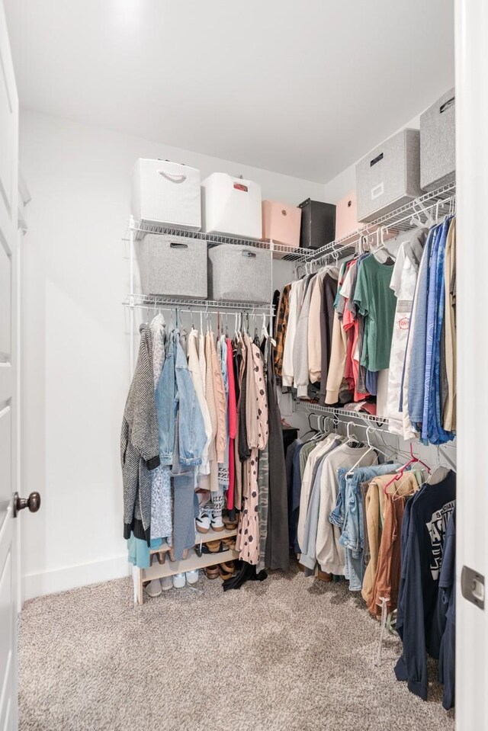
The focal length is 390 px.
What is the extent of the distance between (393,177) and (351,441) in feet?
4.74

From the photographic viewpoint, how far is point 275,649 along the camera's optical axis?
1782 mm

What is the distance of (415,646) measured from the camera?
4.96ft

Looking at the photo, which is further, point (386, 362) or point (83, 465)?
point (83, 465)

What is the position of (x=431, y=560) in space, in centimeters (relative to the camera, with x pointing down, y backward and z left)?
(81, -161, -77)

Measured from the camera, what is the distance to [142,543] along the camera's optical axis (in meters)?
2.09

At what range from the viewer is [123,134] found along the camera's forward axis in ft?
8.04

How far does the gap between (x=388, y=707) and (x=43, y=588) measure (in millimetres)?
1867

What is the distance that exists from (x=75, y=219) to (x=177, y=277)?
0.77m

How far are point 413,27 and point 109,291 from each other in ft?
6.60

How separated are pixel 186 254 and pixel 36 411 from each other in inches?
49.5

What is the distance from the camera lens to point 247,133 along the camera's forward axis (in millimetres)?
2430

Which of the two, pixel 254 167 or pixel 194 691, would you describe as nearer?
pixel 194 691

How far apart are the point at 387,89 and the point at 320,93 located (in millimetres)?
351

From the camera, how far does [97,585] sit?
2348mm

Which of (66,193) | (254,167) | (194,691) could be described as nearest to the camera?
(194,691)

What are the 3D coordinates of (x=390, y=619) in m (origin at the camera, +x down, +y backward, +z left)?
(1.22, -1.87, -0.70)

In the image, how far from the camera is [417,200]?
1.81 m

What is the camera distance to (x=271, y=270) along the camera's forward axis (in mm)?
2436

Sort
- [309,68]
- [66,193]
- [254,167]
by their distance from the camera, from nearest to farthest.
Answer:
1. [309,68]
2. [66,193]
3. [254,167]

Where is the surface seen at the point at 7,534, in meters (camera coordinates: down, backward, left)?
(0.43, -0.99, 0.60)

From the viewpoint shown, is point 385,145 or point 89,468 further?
point 89,468

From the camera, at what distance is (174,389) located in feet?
6.86
